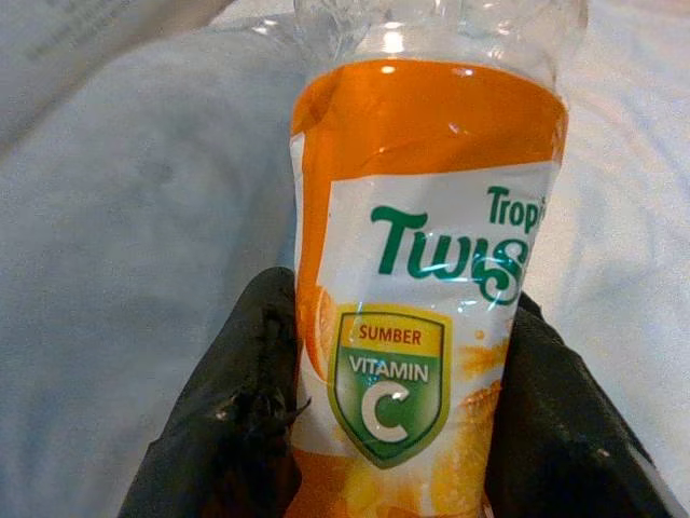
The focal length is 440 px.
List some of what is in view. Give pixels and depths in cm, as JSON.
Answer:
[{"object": "bottle", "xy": [415, 292], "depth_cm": 6.1}]

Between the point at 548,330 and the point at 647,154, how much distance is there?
0.841ft

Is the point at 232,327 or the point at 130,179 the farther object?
the point at 130,179

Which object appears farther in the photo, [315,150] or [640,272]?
[640,272]

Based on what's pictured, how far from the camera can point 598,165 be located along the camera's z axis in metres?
0.274

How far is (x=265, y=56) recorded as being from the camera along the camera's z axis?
0.312m

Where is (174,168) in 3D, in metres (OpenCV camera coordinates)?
(-0.090, -0.046, 0.229)

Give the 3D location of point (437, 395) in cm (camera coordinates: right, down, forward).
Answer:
(1.3, 2.0, 6.1)

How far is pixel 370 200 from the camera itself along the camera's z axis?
0.198 ft

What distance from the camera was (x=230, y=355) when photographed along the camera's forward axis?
0.063 m

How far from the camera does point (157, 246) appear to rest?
0.203m

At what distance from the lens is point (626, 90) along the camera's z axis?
1.010 feet

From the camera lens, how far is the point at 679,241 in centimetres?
22.1

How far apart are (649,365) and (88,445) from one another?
230 millimetres

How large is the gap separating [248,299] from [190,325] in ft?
0.447

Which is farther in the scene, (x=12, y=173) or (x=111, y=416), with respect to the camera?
(x=12, y=173)

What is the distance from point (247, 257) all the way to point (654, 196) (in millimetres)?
231

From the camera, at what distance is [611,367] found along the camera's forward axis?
19.8cm
